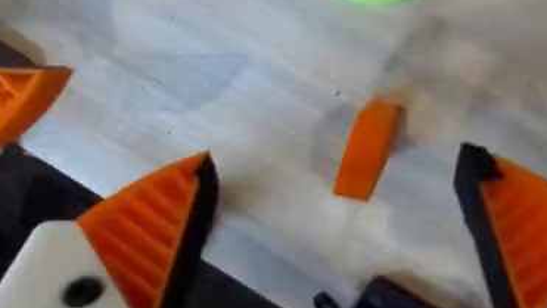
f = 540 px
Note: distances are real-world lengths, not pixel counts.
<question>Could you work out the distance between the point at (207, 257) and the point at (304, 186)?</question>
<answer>Around 9.9cm</answer>
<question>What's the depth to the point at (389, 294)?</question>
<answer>Around 37.3cm</answer>
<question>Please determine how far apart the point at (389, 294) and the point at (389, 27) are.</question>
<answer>Around 18.4cm</answer>
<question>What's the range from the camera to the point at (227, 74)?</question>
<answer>Around 38.5cm</answer>
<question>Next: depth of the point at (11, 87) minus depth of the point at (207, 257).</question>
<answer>Around -20.0cm</answer>
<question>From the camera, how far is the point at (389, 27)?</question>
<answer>Around 34.8cm</answer>
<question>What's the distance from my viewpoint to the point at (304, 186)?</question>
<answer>Around 38.7cm</answer>
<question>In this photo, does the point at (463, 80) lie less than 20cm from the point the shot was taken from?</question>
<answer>No</answer>
